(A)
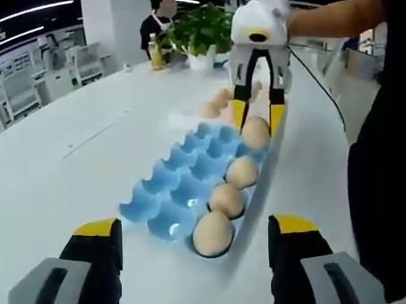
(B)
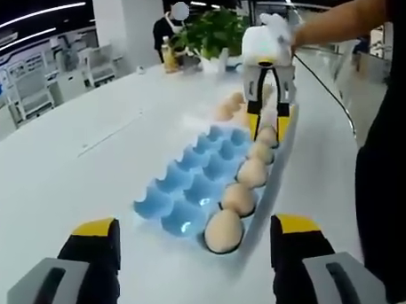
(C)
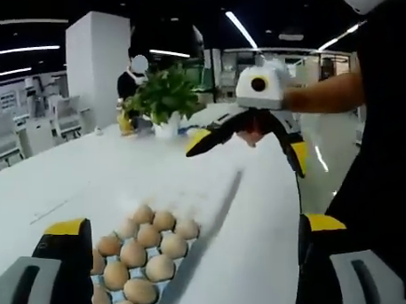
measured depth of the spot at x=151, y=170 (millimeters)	594
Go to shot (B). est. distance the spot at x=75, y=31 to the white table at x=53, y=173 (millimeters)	5395
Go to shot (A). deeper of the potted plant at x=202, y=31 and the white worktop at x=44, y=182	potted plant
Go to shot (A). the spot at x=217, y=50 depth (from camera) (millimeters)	810
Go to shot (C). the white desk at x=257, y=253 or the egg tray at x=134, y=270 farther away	white desk
